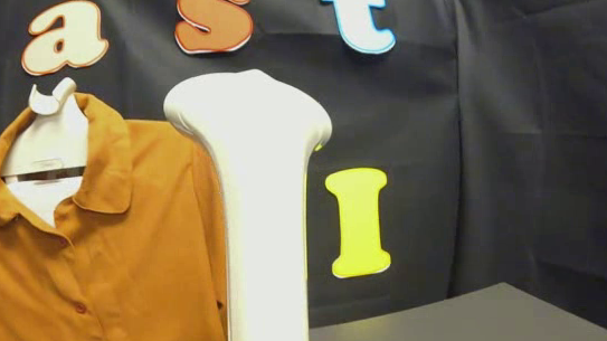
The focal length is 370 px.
estimated depth of the point at [163, 98] (cm)	77.3
estimated depth of the point at [391, 84] (cm)	91.8
estimated depth of the point at [485, 164] (cm)	93.9
